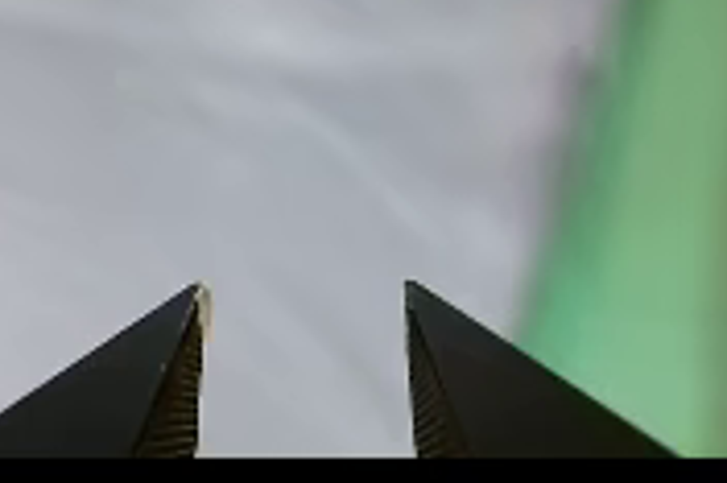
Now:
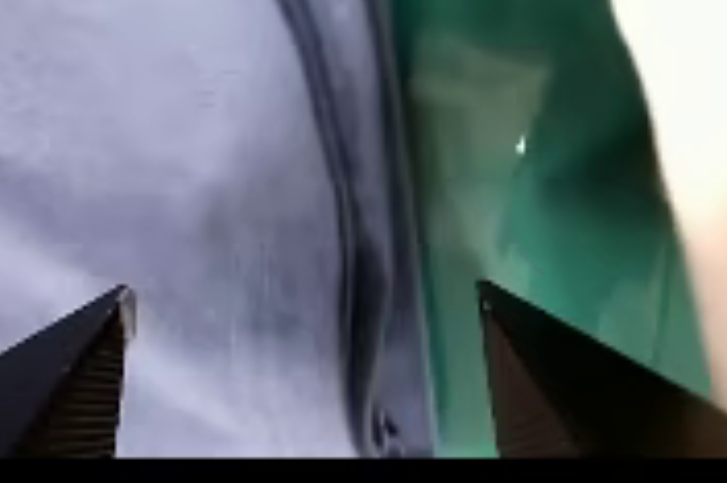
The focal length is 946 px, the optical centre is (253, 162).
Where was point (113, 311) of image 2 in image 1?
on the gripper
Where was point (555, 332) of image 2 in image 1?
on the gripper
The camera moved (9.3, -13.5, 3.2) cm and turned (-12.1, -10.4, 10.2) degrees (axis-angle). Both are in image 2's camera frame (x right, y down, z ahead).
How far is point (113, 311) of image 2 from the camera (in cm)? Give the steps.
Same point in image 1: it moves with the camera, so can't triangulate
Depth by eye ~ 15.2 cm
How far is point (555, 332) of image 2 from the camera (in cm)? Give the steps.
Same point in image 1: it moves with the camera, so can't triangulate
Depth by eye ~ 14.6 cm
